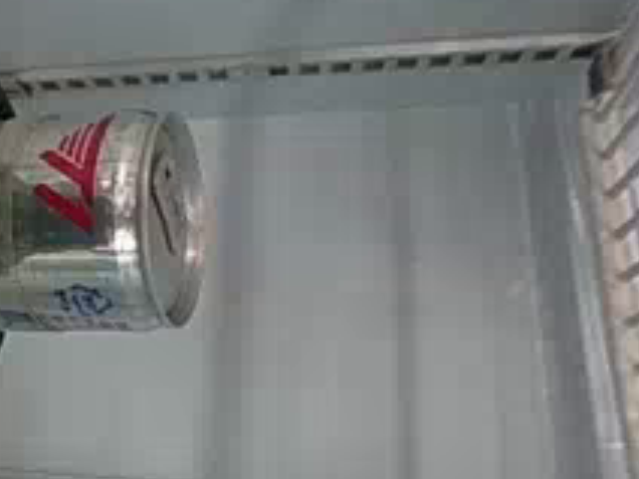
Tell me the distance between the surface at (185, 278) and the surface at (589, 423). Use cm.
Roughly 19.5 centimeters in a straight line.

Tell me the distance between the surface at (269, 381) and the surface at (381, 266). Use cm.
Roughly 7.2 centimeters in a straight line.

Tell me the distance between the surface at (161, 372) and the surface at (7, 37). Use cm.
Roughly 16.7 centimeters in a straight line.

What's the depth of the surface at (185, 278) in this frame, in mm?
Approximately 162 millimeters.

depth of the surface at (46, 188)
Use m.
About 0.142 meters.

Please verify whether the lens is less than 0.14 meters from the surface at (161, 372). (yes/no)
no

